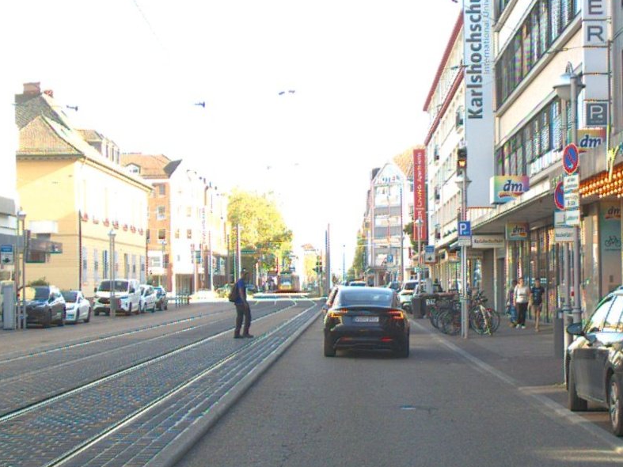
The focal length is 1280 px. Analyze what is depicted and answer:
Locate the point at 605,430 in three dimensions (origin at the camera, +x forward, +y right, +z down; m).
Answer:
(13.07, 3.05, 1.95)

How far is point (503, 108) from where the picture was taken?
2133 inches

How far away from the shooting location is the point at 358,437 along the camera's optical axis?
12.8 m

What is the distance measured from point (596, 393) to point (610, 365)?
1.09m

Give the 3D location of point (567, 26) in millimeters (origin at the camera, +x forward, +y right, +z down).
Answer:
(37867, 7625, -5854)

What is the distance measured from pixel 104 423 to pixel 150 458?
326cm

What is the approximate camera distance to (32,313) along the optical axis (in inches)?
2043

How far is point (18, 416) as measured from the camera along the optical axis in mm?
14681

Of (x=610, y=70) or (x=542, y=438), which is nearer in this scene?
(x=542, y=438)

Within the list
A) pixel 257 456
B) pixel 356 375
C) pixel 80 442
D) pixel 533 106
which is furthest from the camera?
pixel 533 106

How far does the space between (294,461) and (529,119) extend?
119 feet

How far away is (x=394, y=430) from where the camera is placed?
43.5 feet

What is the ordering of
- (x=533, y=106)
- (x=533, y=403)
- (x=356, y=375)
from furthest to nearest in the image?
(x=533, y=106) → (x=356, y=375) → (x=533, y=403)

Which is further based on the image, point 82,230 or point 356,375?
point 82,230

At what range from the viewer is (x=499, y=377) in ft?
69.9

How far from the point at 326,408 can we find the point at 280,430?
2.33 meters

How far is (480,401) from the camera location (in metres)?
16.6

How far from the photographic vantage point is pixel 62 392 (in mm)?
17794

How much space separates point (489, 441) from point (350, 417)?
8.57ft

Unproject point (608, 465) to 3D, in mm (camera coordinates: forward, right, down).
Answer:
(10841, 2556, 1902)

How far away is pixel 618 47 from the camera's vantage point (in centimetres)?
3039

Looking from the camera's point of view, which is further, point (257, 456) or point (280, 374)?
point (280, 374)

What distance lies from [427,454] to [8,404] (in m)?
6.78
